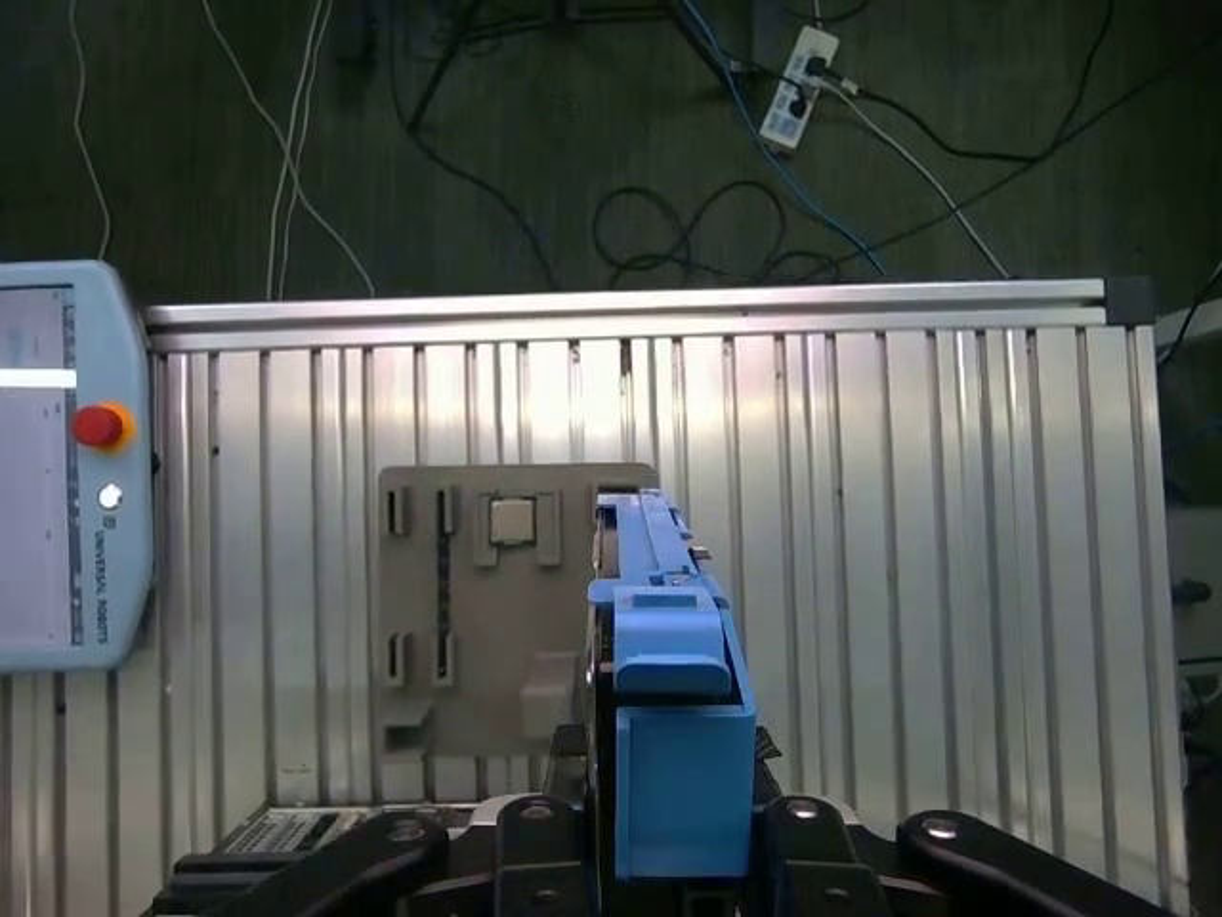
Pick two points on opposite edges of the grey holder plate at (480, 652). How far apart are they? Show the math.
Physical span ≈ 21.4 cm
Edges: (512, 754), (518, 467)
Span in the image = √((518 − 512)² + (754 − 467)²) = 287 px
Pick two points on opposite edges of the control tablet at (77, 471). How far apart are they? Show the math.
Physical span ≈ 29.3 cm
Edges: (77, 260), (77, 667)
Span in the image = 667 − 260 = 407 px
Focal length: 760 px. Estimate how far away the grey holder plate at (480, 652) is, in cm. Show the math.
Depth = focal length × physical span / span in the image = 760 × 21.4 / 287 = 56.7 cm
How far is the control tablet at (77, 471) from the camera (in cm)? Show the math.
Depth = focal length × physical span / span in the image = 760 × 29.3 / 407 = 54.7 cm
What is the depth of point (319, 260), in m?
1.439
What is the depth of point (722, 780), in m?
0.112
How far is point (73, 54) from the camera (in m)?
1.461
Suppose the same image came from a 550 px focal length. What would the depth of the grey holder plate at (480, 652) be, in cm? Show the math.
Depth = focal length × physical span / span in the image = 550 × 21.4 / 287 = 41.0 cm
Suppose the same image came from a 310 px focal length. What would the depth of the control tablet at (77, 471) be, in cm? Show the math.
Depth = focal length × physical span / span in the image = 310 × 29.3 / 407 = 22.3 cm
